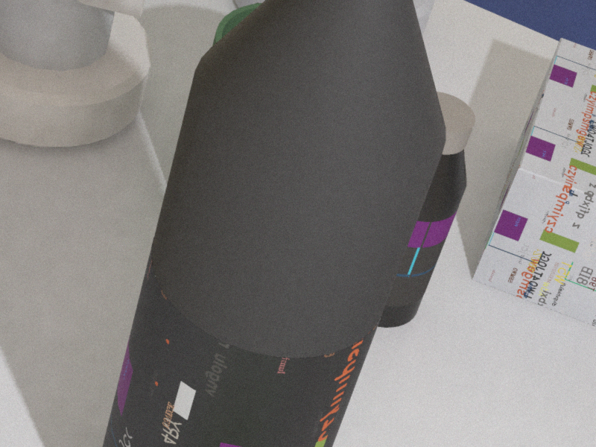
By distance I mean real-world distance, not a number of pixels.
range the spot at (73, 68) to the spot at (416, 228): 8.2 inches
lens-to-spot at (264, 361) distance: 23.7 inches
distance the spot at (195, 433) to the spot at (264, 361): 1.9 inches
the spot at (195, 433) distance to camera: 24.8 inches
sensor-to-spot at (73, 68) distance: 35.2 inches
the spot at (539, 98) distance from the spot at (119, 52): 8.9 inches
camera-to-spot at (103, 322) distance: 32.0 inches
depth reading for the spot at (539, 98): 36.5 inches
